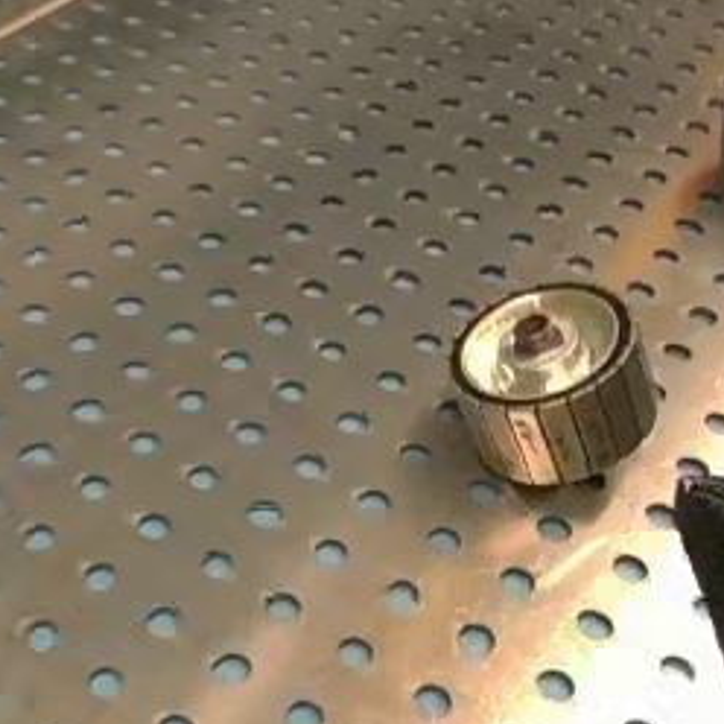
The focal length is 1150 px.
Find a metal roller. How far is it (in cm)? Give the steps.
Pixel: (550, 366)
Edges: (462, 411), (644, 357)
Size in pixels = √((644 - 462)² + (411 - 357)²) = 190 px
Real size ≈ 3.7 cm
Depth = focal length · real size / size in pixels = 1150 · 3.7 / 190 = 22.4 cm
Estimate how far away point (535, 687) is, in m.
0.197
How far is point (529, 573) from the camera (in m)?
0.214
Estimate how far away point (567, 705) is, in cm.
19.5
